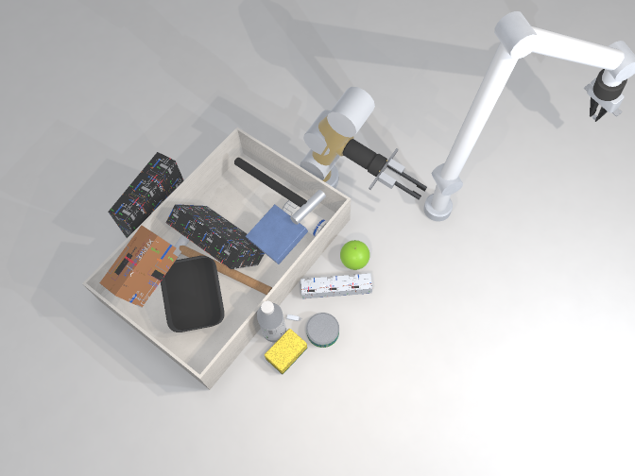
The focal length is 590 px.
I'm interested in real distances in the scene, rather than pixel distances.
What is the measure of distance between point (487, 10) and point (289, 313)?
1.275 meters

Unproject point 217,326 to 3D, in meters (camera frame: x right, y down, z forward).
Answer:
(-0.262, 0.232, 1.547)

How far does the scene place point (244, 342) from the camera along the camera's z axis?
58.84 inches

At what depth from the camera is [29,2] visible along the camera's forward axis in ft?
6.904

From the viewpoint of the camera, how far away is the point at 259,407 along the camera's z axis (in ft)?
4.773

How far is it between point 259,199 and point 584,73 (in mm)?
1129

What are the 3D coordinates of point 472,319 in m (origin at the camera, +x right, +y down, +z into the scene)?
(0.407, 0.214, 1.541)

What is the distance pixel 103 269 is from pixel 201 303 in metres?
0.264

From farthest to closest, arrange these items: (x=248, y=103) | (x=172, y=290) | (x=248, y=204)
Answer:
(x=248, y=103) → (x=248, y=204) → (x=172, y=290)

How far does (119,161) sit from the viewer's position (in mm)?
1791

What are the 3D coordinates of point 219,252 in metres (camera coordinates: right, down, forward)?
(-0.247, 0.037, 1.488)

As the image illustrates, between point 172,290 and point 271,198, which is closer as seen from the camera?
point 172,290

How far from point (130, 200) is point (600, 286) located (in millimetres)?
1265

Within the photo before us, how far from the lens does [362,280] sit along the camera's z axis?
1.558m

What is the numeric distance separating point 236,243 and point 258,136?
17.90 inches

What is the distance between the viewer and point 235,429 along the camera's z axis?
4.702 feet

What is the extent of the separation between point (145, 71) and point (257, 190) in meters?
0.608

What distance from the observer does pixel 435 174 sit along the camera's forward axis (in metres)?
1.535

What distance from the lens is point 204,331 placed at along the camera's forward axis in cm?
154.1

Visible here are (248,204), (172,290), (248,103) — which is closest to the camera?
(172,290)

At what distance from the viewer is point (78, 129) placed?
1848mm

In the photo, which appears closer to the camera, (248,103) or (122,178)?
(122,178)
